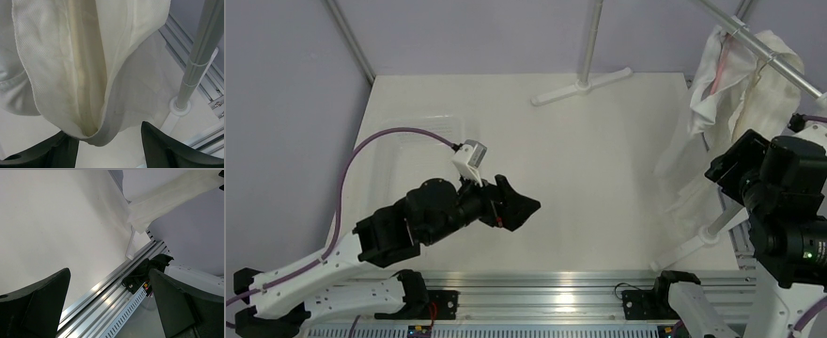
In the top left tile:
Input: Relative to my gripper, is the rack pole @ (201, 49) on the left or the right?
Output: Right
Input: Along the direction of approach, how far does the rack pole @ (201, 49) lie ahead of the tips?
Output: 5.0 centimeters
